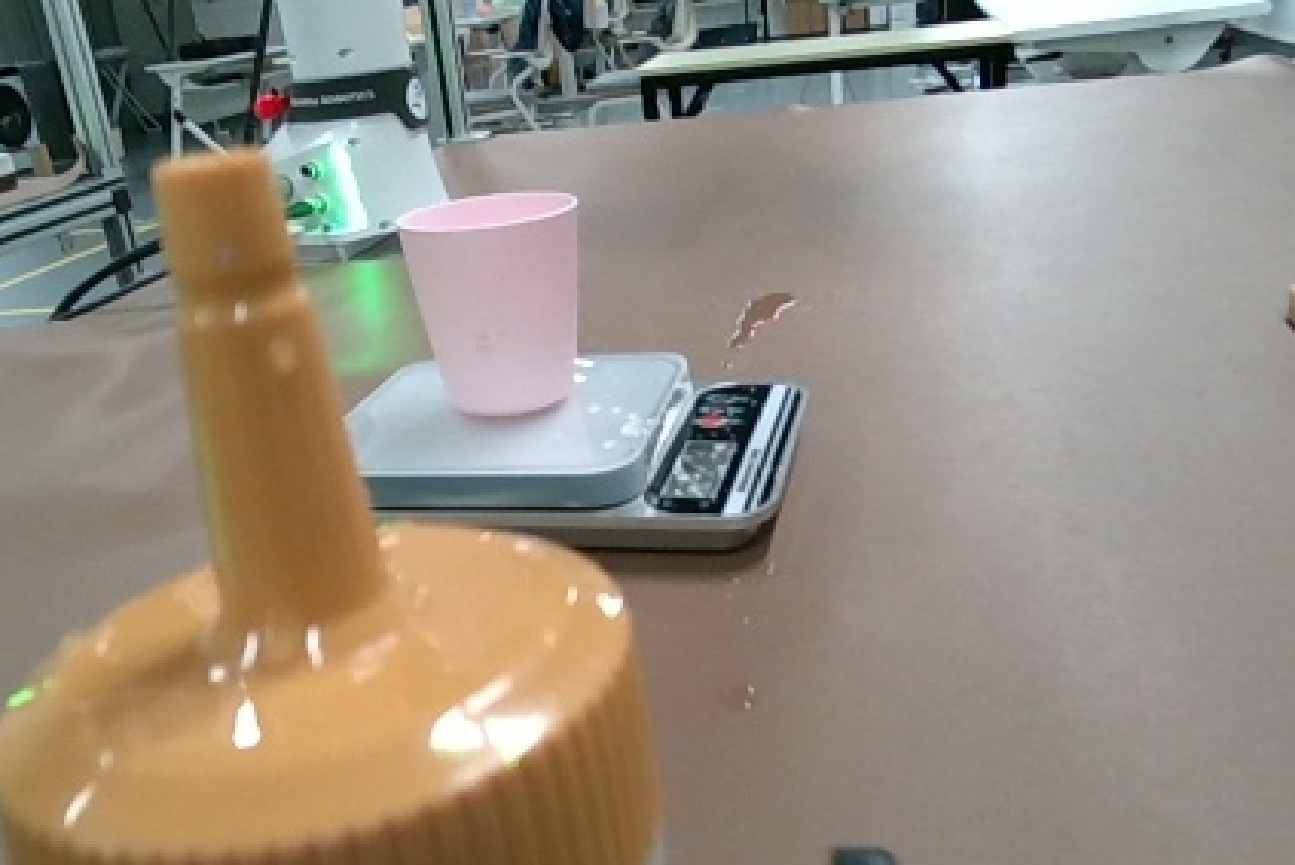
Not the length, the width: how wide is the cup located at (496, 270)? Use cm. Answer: 6.4 cm
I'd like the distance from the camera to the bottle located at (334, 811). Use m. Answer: 0.079 m
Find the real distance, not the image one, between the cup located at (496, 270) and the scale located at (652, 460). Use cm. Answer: 9.7 cm
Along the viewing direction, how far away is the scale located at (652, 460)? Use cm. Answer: 47.1 cm
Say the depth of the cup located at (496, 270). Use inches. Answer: 18.3 in
